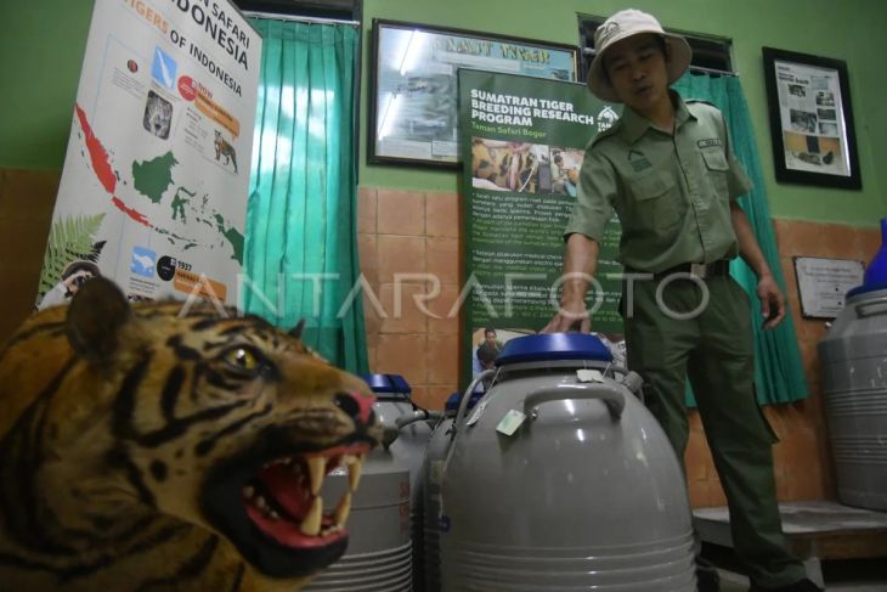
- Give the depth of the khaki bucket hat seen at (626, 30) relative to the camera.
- I'd say 7.8ft.
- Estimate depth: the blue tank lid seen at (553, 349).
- The camera is 6.4ft from the blue tank lid seen at (553, 349).
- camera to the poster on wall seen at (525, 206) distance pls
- Its depth is about 11.0ft.
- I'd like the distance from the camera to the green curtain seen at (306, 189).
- That's 10.1ft.
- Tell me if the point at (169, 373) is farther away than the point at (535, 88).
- nope
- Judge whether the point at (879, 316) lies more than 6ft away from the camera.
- yep
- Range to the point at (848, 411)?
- Estimated at 10.6ft.
